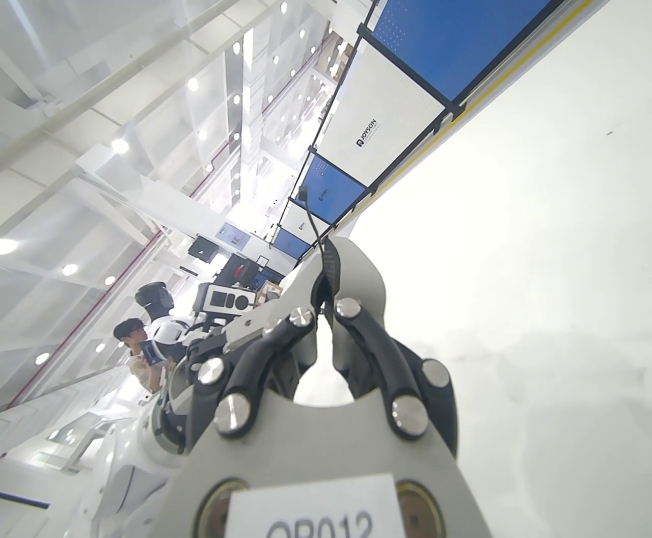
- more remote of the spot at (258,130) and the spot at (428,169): The spot at (258,130).
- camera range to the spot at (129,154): 3.4 m.
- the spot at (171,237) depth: 4.3 m.
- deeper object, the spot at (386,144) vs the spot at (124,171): The spot at (124,171).
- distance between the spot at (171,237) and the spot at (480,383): 5.3 m.
